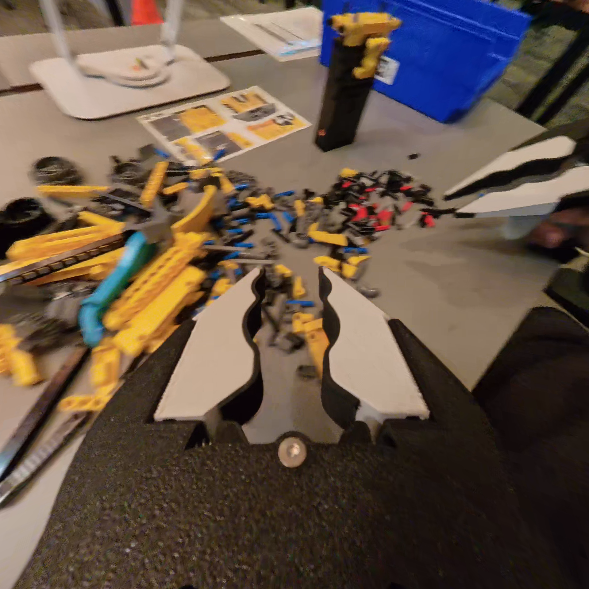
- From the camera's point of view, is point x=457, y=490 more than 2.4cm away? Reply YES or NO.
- YES
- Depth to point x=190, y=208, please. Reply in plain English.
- Relative to the camera, point x=190, y=208 sits at a depth of 23.6cm.
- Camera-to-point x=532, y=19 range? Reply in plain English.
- The depth of point x=532, y=19 is 115.5cm.
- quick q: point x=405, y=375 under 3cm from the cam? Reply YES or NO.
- NO
